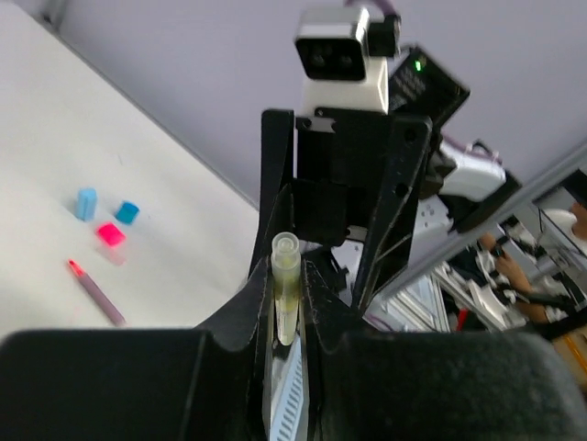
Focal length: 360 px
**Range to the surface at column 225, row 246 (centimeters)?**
65.4

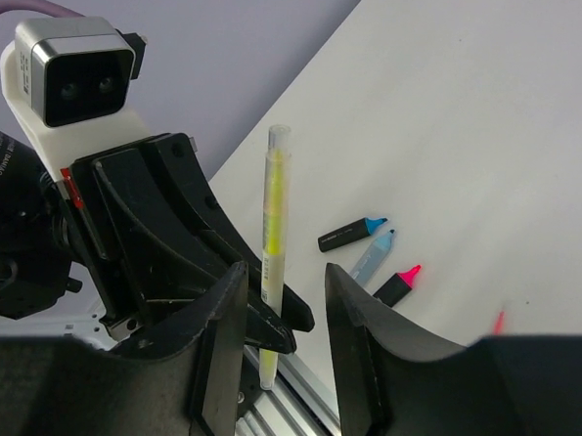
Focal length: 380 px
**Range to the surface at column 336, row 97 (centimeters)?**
66.8

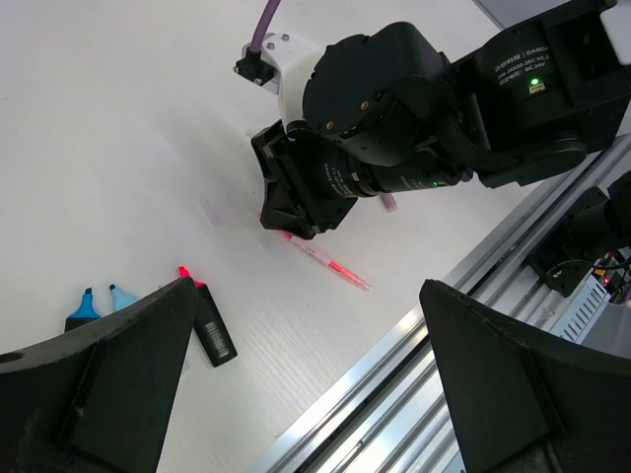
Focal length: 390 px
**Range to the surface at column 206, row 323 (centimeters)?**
34.9

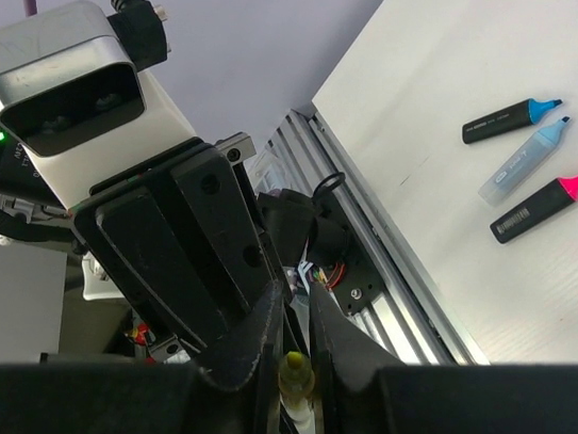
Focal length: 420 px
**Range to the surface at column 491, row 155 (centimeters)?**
43.6

